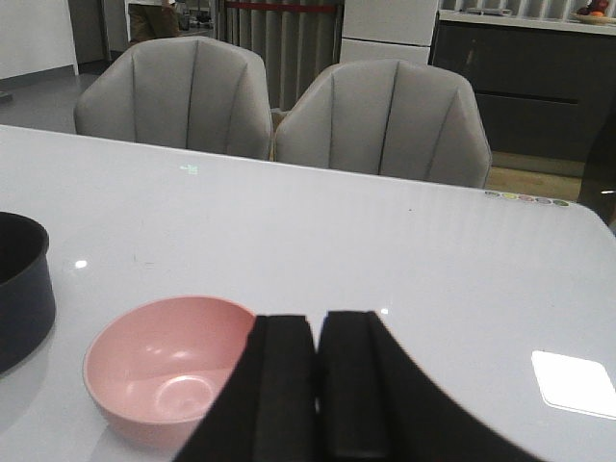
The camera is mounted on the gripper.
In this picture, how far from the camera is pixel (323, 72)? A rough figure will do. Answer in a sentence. The distance from the camera to pixel (323, 72) is 1156 millimetres.
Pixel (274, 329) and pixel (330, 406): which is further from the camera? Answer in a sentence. Given pixel (274, 329) and pixel (330, 406), the farther one from the lens is pixel (274, 329).
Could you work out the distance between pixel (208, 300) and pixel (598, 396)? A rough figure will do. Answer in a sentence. In the real scene, pixel (208, 300) and pixel (598, 396) are separated by 355 millimetres, point to point.
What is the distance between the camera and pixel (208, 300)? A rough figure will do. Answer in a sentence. Relative to the camera, pixel (208, 300) sits at a depth of 416 millimetres.
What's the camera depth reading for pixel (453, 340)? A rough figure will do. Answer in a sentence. From the lens, pixel (453, 340) is about 479 millimetres away.
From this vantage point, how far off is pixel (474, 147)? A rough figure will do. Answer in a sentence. The picture puts pixel (474, 147) at a depth of 998 millimetres.
